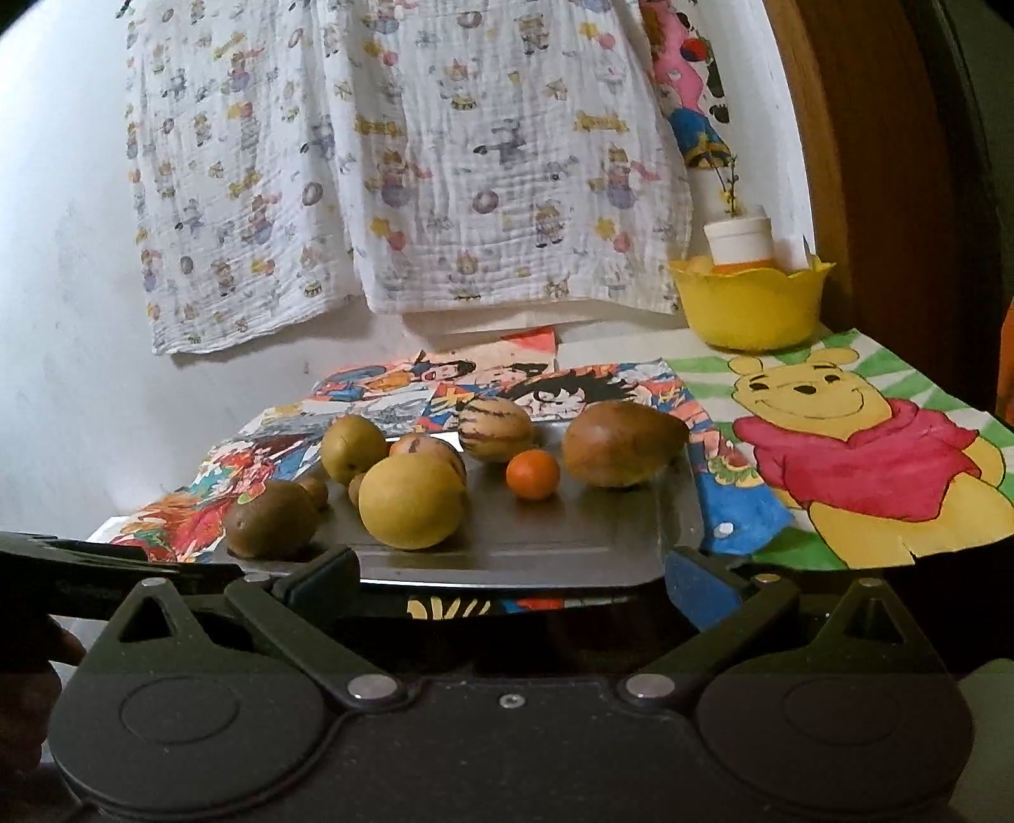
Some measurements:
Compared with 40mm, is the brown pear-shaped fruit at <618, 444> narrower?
no
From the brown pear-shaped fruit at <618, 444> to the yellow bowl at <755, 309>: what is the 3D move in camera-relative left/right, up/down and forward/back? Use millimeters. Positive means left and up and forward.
-197, 139, 180
